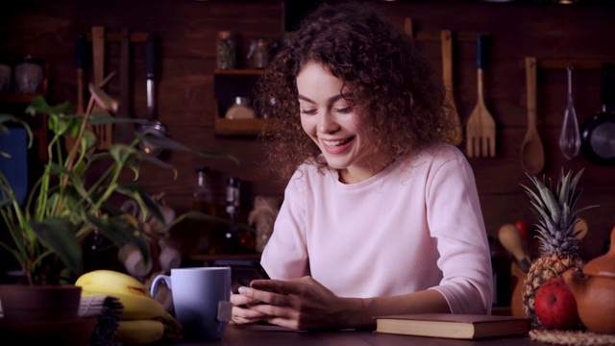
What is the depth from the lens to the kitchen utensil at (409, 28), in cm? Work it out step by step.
Edge pixels: (408, 17), (409, 36)
Physical size across the line of sight ~ 7.7 cm
Apparent size = sqrt((409 - 408)**2 + (36 - 17)**2) = 19 px
Focal length ~ 840 px
Distance from the camera = focal length * physical size / apparent size = 840 * 7.7 / 19 = 340.4 cm
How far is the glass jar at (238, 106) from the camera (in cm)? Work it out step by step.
Edge pixels: (224, 115), (256, 115)
Physical size across the line of sight ~ 12.0 cm
Apparent size = 256 - 224 = 32 px
Distance from the camera = focal length * physical size / apparent size = 840 * 12.0 / 32 = 315.0 cm
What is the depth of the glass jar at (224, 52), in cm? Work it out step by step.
Edge pixels: (226, 30), (226, 69)
Physical size across the line of sight ~ 14.9 cm
Apparent size = 69 - 30 = 39 px
Distance from the camera = focal length * physical size / apparent size = 840 * 14.9 / 39 = 320.9 cm
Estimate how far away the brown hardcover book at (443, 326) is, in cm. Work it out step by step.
Edge pixels: (376, 326), (530, 326)
Physical size across the line of sight ~ 22.3 cm
Apparent size = 530 - 376 = 154 px
Distance from the camera = focal length * physical size / apparent size = 840 * 22.3 / 154 = 121.6 cm
